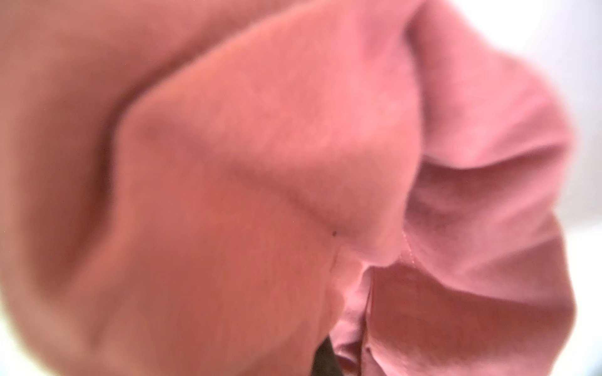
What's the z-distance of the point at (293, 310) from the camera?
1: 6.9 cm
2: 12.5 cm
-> 1
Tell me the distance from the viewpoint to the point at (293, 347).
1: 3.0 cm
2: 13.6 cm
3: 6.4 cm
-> 3
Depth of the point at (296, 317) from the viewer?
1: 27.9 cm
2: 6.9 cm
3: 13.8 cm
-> 2
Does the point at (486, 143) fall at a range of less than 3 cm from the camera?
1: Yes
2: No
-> 2
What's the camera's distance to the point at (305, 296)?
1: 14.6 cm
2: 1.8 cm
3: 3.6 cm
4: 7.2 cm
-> 4
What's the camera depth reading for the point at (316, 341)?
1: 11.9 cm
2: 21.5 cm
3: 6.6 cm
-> 3
